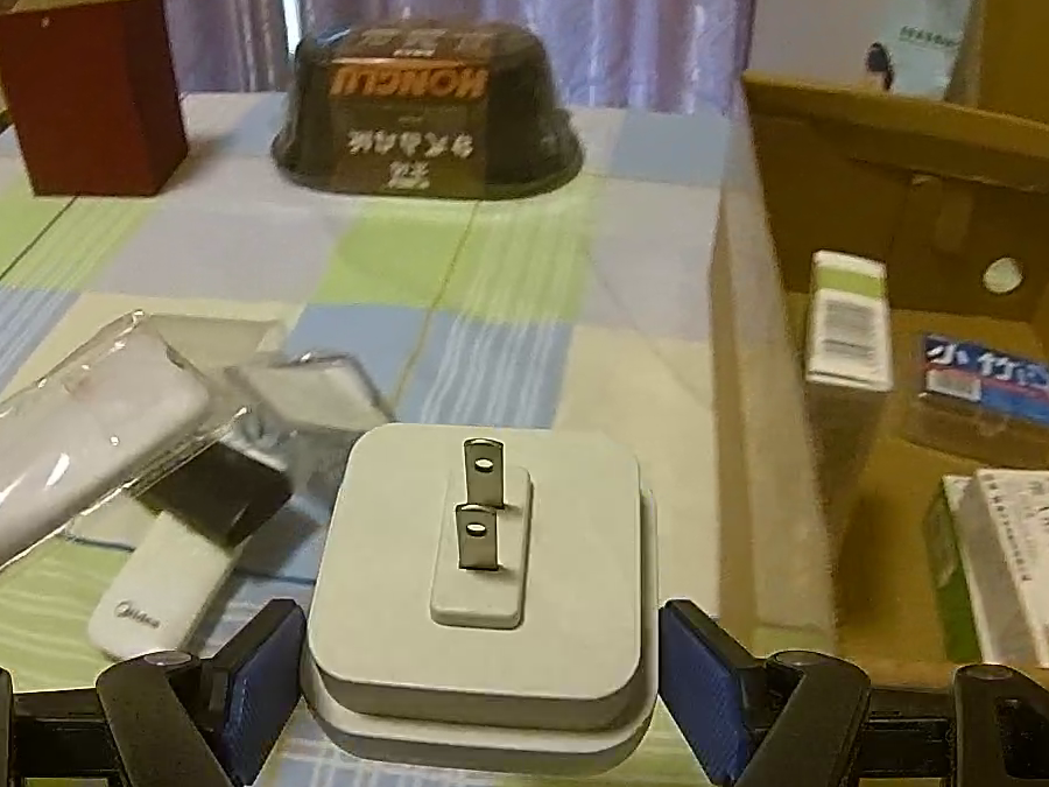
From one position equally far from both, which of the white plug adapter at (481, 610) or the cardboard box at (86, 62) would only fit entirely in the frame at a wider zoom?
the cardboard box

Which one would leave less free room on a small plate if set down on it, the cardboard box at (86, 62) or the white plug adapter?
the cardboard box

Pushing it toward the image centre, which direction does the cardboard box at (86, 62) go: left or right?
right

